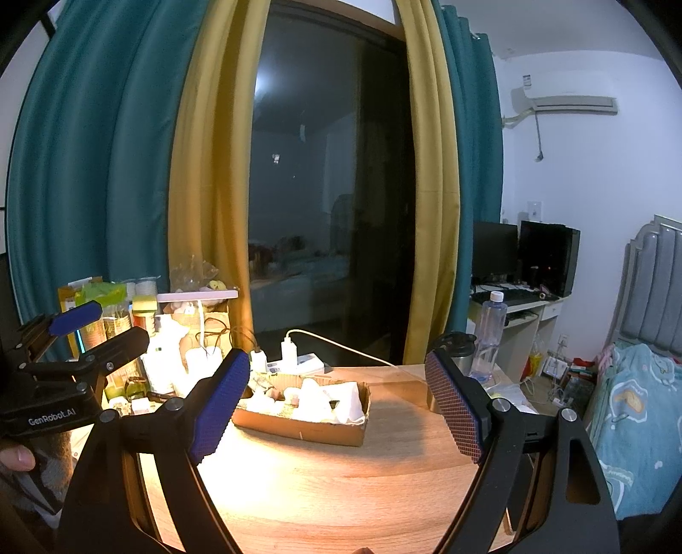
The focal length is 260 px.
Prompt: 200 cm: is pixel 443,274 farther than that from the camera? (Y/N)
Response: N

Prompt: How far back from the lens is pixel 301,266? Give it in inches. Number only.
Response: 42.4

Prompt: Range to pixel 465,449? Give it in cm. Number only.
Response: 7.6

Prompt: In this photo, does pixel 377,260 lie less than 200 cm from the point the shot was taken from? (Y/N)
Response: Y

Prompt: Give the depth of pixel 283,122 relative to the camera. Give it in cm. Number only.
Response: 93.9

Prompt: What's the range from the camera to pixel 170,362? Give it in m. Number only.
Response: 0.487

